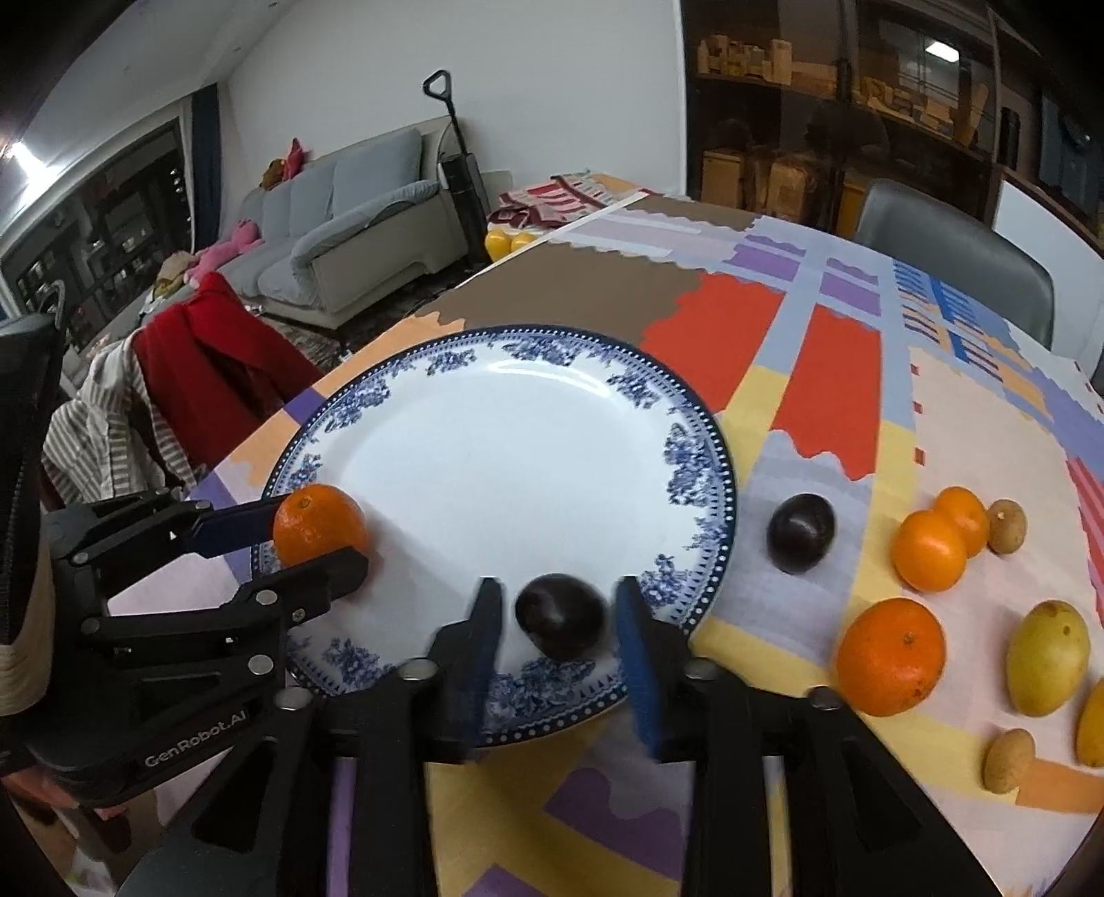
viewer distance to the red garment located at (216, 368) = 0.341 meters.
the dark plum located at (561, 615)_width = 0.023 meters.
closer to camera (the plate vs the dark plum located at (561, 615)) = The dark plum.
